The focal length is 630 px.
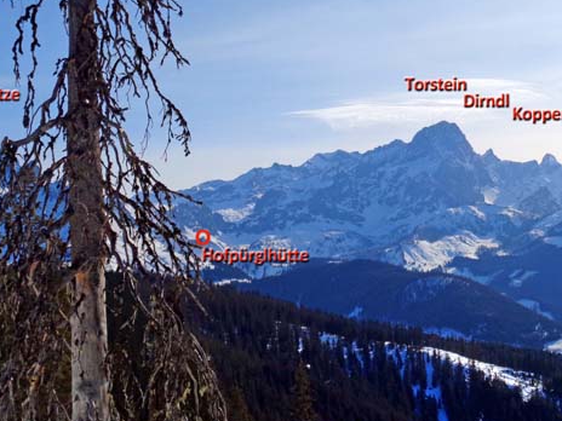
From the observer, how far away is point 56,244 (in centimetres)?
589

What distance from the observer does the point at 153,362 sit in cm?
657

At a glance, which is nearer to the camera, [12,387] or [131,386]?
[12,387]

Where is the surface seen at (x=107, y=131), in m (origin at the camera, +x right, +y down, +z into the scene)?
(-1.69, -0.77, 6.32)

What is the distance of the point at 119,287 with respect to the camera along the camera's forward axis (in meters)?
6.54

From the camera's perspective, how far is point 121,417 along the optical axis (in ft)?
22.2

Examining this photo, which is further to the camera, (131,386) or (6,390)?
(131,386)

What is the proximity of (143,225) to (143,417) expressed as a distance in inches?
174

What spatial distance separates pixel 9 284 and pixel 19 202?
30.8 inches

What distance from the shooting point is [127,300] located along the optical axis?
7.07m

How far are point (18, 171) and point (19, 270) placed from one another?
3.07ft

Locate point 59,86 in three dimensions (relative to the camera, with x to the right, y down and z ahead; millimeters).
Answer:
(-2146, -1199, 6351)

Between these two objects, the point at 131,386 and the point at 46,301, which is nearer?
the point at 46,301

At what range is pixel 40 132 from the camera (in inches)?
242

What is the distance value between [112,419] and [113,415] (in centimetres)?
6

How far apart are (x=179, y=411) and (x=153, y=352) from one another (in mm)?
677

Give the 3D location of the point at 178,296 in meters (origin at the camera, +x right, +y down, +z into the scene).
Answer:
(-1.02, 0.87, 6.35)

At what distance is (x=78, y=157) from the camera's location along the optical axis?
20.3ft

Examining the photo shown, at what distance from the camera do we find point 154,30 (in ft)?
22.2

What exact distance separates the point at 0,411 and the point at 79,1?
399 cm

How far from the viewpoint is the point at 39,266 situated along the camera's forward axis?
19.4 ft
